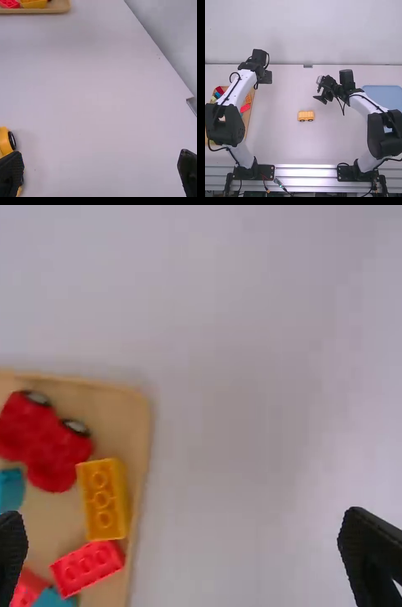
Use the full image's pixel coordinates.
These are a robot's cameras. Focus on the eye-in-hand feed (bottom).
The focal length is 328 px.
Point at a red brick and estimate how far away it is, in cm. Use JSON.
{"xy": [87, 566], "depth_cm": 27.9}
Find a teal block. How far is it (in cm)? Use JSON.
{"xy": [1, 490], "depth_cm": 28.0}
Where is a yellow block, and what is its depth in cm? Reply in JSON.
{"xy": [104, 498], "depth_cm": 26.8}
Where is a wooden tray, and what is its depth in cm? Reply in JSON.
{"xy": [137, 449], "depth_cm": 28.1}
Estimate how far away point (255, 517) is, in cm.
25.7
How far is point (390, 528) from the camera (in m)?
0.077
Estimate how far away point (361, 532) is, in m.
0.084
